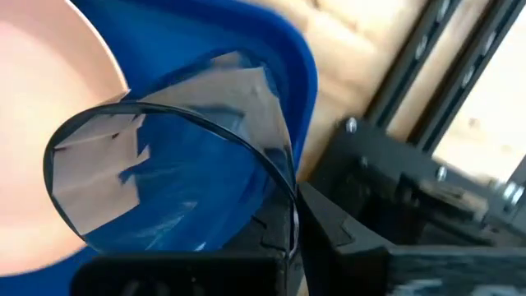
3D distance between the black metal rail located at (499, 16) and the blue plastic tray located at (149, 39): 301 millimetres
